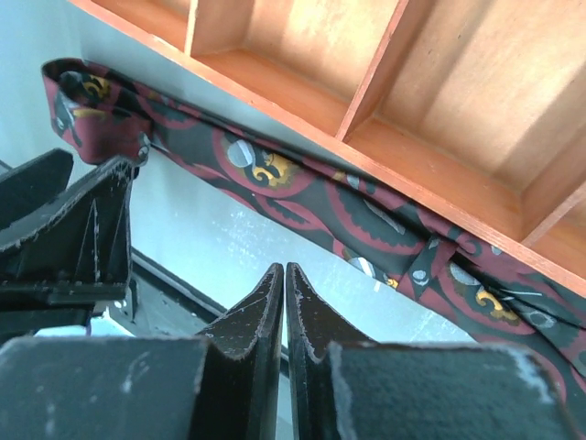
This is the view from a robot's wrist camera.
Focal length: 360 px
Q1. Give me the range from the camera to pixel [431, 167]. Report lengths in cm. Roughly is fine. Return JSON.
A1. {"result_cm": 16}

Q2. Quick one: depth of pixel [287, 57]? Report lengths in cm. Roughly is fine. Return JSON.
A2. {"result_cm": 19}

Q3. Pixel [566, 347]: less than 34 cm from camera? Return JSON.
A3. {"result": true}

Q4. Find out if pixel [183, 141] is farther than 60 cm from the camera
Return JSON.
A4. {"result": false}

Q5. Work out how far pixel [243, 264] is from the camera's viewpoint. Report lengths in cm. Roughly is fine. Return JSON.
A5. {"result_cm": 30}

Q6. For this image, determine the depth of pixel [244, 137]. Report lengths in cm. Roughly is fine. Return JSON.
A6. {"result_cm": 23}

